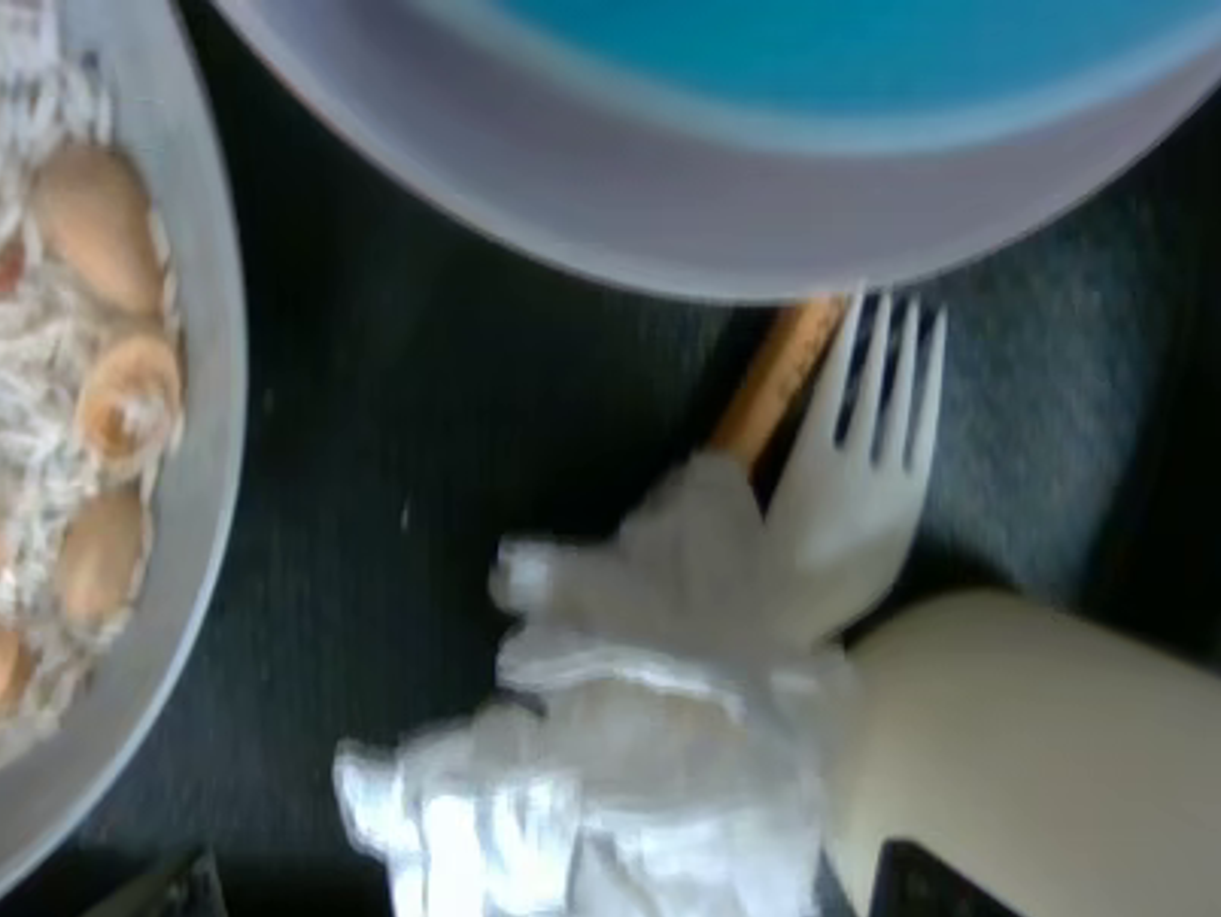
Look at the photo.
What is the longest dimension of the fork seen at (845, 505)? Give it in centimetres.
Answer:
5.5 cm
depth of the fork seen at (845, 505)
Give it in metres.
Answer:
0.146 m
